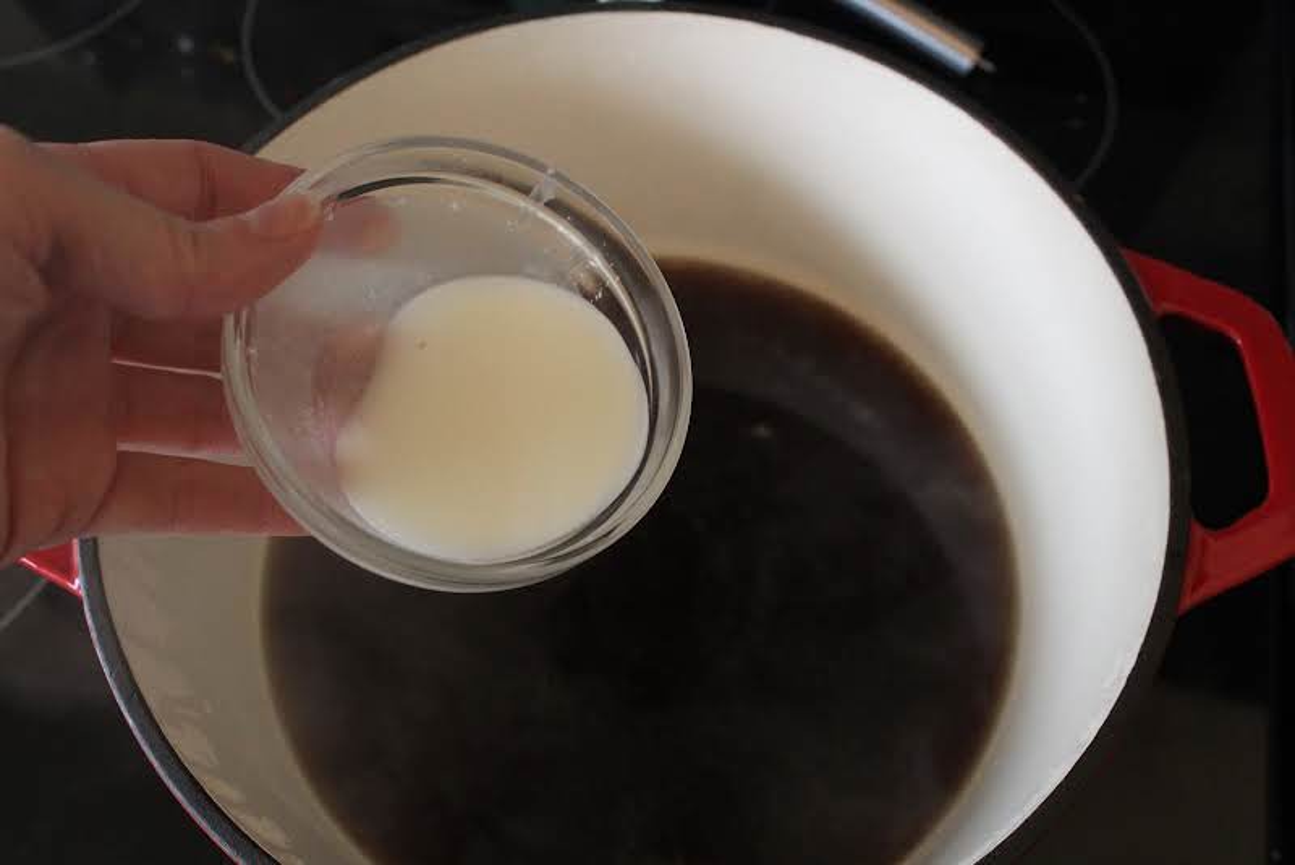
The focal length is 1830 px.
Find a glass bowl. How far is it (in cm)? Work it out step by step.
Location: (394, 264)
Edges: (232, 417), (640, 245)
Span in pixels = √((640 − 232)² + (417 − 245)²) = 443 px
Real span ≈ 8.9 cm
Depth = focal length × real span / span in pixels = 1830 × 8.9 / 443 = 36.8 cm
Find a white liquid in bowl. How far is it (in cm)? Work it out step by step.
Location: (492, 421)
Edges: (353, 506), (622, 340)
Span in pixels = √((622 − 353)² + (506 − 340)²) = 316 px
Real span ≈ 5.9 cm
Depth = focal length × real span / span in pixels = 1830 × 5.9 / 316 = 34.2 cm
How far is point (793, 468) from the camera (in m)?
0.41
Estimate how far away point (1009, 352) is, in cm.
40.0
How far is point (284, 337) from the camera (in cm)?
35.7
